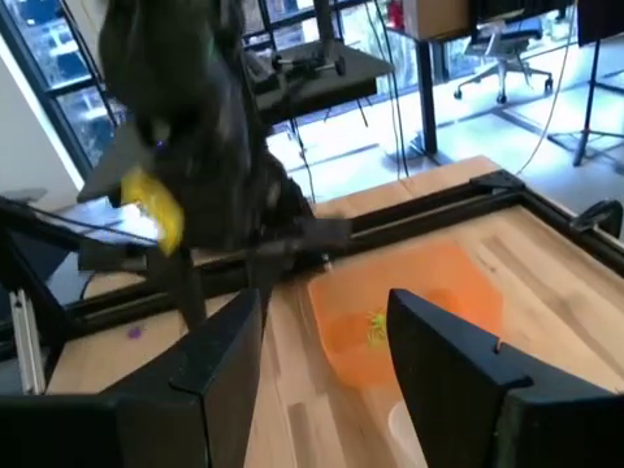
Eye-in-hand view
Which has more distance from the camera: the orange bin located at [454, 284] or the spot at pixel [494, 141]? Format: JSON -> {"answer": "spot at pixel [494, 141]"}
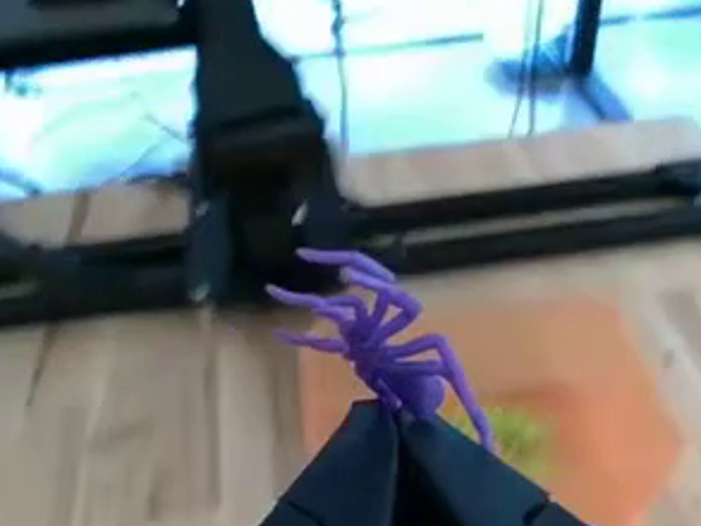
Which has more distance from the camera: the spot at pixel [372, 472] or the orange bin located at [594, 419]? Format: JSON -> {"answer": "orange bin located at [594, 419]"}
